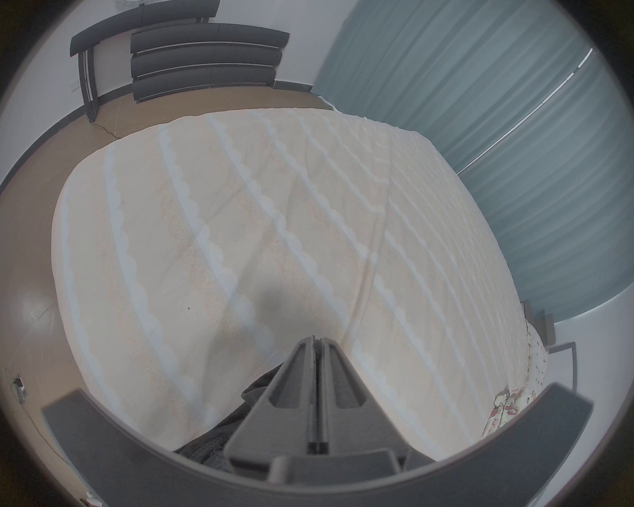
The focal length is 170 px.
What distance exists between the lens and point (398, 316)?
0.658 ft

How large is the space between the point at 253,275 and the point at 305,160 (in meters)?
0.19

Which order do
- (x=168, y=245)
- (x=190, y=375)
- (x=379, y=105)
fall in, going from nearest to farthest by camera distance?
1. (x=190, y=375)
2. (x=168, y=245)
3. (x=379, y=105)

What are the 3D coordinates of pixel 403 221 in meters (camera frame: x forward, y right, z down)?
(0.285, 0.157, -0.057)

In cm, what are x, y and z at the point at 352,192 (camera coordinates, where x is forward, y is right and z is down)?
(26.0, 5.8, -9.6)

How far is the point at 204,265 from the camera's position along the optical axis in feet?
0.44

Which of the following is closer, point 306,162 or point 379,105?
point 306,162

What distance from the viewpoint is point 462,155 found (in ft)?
2.94

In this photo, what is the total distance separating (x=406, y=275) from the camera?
233 mm

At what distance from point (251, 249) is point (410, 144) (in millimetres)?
735

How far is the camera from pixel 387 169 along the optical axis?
1.104ft

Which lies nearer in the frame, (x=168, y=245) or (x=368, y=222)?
(x=168, y=245)

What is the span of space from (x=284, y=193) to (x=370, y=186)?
168mm

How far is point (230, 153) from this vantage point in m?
0.19

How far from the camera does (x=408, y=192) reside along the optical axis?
13.60 inches

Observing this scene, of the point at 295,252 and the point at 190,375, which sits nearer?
the point at 190,375

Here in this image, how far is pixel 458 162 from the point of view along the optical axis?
942 mm

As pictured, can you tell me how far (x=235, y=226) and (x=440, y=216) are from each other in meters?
0.46

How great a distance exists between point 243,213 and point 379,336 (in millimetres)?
204

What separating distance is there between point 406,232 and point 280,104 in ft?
4.96

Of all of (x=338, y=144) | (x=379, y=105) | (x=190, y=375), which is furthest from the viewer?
(x=379, y=105)

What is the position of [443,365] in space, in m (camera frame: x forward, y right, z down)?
(0.203, 0.205, 0.180)

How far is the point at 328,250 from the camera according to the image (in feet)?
0.64
